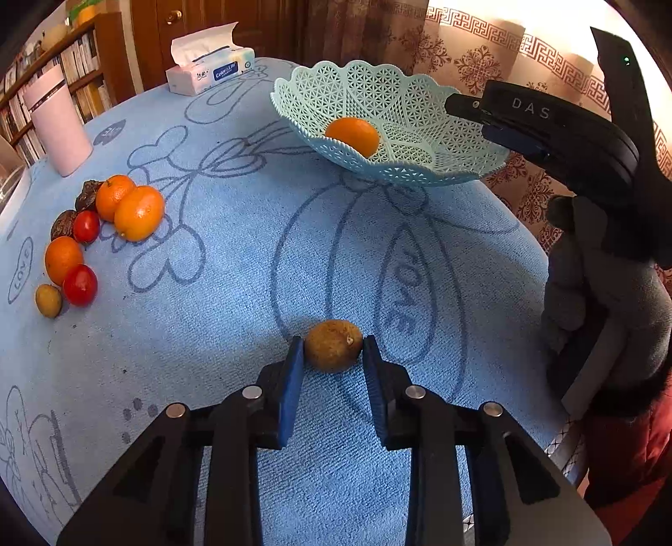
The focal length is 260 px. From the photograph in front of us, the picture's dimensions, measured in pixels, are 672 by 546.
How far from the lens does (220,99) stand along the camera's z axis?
0.254 metres

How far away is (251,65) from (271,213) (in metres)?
0.355

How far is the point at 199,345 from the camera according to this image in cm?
12.2

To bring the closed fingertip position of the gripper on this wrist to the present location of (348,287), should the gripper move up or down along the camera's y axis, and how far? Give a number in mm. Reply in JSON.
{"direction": "up", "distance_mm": 29}

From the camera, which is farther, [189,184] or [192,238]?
[189,184]

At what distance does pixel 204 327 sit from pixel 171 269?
0.048 meters

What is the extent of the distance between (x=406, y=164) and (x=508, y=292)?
0.374 ft

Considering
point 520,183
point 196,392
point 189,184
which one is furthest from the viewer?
point 520,183

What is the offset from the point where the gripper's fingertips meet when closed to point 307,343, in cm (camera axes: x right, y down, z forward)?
(-1.2, -0.4, -1.3)

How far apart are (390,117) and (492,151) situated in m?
0.126

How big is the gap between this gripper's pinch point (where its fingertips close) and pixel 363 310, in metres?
0.026

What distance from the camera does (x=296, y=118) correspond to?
19.4cm

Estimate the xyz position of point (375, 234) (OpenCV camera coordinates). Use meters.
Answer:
(0.028, -0.028, 0.168)

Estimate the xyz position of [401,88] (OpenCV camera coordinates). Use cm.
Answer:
(8.0, -22.3, 23.8)

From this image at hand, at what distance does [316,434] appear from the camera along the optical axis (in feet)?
0.346

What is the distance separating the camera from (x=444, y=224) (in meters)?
0.179

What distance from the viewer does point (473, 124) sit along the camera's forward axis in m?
0.209

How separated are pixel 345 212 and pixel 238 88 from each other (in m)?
0.279

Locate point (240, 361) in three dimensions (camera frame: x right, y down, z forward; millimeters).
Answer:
(-47, 43, 121)

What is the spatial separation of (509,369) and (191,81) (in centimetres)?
47.6

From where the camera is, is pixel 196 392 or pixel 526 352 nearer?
pixel 196 392

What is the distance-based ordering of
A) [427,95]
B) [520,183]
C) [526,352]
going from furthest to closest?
[520,183] → [427,95] → [526,352]

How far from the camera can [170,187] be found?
0.175 meters

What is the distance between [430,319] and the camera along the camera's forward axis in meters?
0.140

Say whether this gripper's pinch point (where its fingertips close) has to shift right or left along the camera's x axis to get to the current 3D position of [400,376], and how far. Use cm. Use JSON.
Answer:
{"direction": "right", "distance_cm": 2.5}

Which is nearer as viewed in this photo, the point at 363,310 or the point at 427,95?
the point at 363,310

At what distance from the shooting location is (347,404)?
0.375 feet
